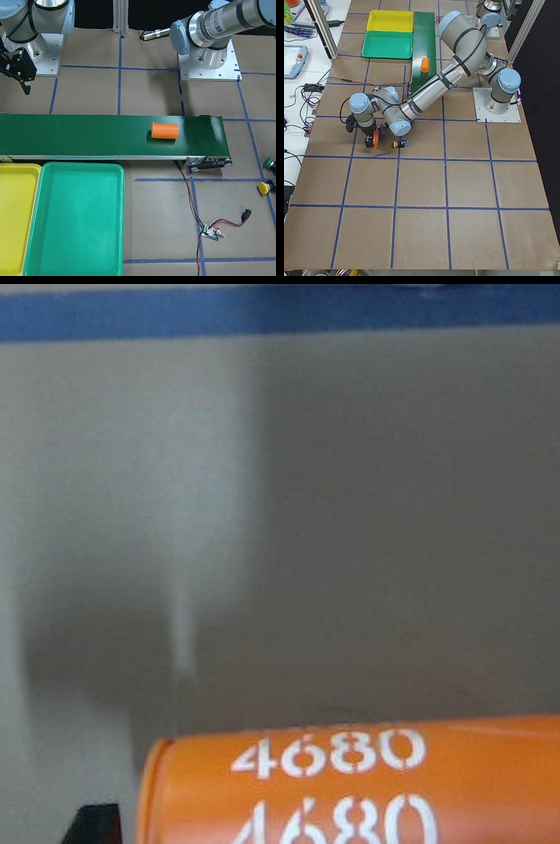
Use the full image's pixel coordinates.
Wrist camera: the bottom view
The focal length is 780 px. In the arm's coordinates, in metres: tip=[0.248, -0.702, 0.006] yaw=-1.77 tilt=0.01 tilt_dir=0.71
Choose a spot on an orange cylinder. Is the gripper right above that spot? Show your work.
Orange cylinder: at (370, 839)
Spot straight below the gripper: (352, 817)
Gap right in the picture: about 0.001 m
Gap up in the picture: about 0.012 m, ignoring height (the point only appears below the landing spot because of the viewpoint)
Picture right, in the arm's axes = (cos(yaw), sin(yaw)) = (cos(-1.77), sin(-1.77)) = (-0.198, -0.980)
Picture up, in the arm's axes = (-sin(yaw), cos(yaw)) = (0.980, -0.198)
Move = gap right * picture right + gap up * picture up = 0.001 * (-0.198, -0.980) + 0.012 * (0.980, -0.198) = (0.012, -0.003) m
Goal = tip + move = (0.248, -0.702) + (0.012, -0.003) = (0.260, -0.705) m
Length of the move = sqrt(0.012^2 + (-0.003)^2) = 0.012 m
Lined up (within 0.02 m)? 0.012 < 0.02, so yes
